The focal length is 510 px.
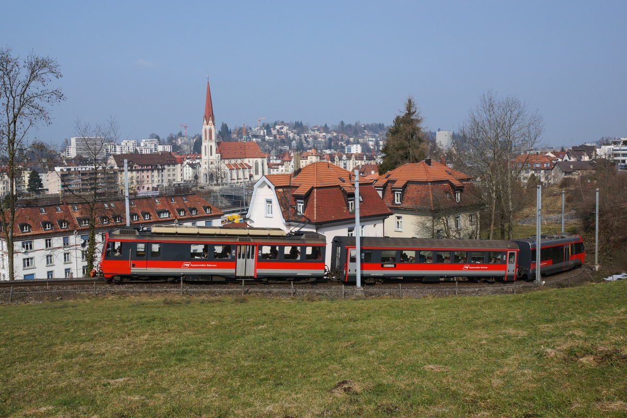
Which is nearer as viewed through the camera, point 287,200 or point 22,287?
point 22,287

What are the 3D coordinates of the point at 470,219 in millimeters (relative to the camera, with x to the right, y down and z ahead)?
(13494, 921, 43812)

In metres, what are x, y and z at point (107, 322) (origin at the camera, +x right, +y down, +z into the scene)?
(-6.79, 3.73, 16.83)

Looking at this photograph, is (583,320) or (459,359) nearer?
(459,359)

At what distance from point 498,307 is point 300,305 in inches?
292

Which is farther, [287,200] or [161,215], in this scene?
[161,215]

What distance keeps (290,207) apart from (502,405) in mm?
28927

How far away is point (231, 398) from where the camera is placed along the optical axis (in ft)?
33.2

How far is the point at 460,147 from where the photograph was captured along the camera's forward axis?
47156 millimetres

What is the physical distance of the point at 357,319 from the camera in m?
17.0

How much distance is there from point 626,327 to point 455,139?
40.1 m

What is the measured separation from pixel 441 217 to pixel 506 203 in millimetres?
5967

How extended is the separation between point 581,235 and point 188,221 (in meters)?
49.6

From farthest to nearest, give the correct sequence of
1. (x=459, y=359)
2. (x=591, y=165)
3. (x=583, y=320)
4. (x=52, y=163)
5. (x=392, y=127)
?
(x=591, y=165)
(x=392, y=127)
(x=52, y=163)
(x=583, y=320)
(x=459, y=359)

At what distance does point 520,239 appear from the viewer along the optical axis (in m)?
31.3

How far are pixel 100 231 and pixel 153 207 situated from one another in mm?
14864

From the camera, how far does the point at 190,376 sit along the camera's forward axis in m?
11.5

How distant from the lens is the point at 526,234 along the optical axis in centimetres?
5175

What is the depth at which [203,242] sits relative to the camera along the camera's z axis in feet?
84.2

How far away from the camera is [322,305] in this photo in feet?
65.4

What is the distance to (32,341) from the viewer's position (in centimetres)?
1454

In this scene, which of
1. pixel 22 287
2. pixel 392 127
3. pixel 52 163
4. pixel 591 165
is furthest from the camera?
pixel 591 165

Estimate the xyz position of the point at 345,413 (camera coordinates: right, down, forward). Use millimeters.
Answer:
(567, 3608, 8992)
